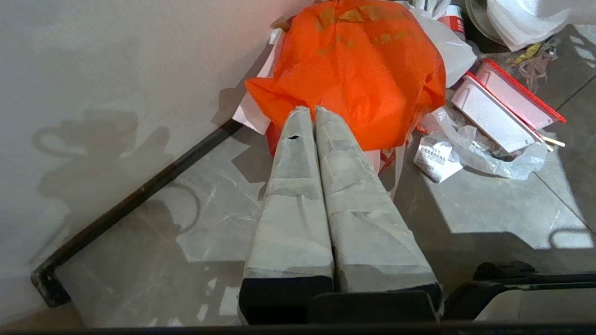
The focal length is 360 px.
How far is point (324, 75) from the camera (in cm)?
40.4
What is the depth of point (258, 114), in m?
0.479
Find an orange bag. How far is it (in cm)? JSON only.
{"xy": [360, 67], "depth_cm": 41.3}
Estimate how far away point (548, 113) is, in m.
0.617
